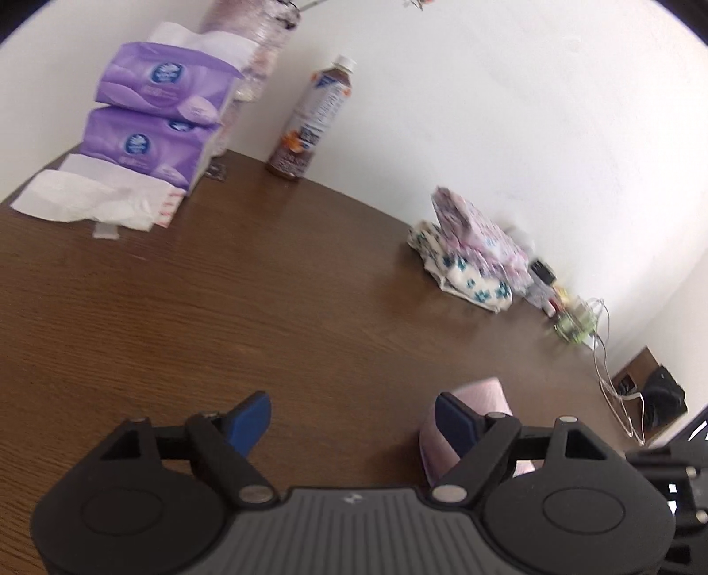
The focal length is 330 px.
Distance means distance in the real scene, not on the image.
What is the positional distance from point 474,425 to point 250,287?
0.208m

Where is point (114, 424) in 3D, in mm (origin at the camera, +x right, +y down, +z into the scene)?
(-120, 52, 126)

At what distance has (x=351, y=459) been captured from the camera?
7.51 inches

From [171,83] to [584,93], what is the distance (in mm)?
771

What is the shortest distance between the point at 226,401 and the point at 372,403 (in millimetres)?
107

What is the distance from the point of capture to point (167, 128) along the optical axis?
0.761 feet

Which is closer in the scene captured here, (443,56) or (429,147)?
(443,56)

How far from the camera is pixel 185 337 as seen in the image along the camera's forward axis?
189mm

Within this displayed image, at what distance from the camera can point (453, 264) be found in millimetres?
438

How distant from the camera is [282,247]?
0.323 m

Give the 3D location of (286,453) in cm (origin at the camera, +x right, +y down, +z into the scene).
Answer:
(-3.8, 7.5, 17.2)

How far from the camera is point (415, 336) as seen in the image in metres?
0.334

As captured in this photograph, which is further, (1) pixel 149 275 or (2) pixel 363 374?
(2) pixel 363 374

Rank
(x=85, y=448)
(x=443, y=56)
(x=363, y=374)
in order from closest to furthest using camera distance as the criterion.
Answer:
(x=85, y=448)
(x=363, y=374)
(x=443, y=56)

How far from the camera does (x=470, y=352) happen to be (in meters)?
0.378

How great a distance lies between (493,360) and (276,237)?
305mm

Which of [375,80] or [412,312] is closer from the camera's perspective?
[412,312]

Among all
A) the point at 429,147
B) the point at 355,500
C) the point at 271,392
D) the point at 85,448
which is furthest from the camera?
the point at 429,147

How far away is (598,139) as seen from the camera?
1.769 ft

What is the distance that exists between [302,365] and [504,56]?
2.055ft

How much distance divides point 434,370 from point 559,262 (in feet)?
2.439

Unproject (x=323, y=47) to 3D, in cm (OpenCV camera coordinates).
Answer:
(-4.6, -42.0, 37.4)

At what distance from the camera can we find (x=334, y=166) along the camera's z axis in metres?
0.526
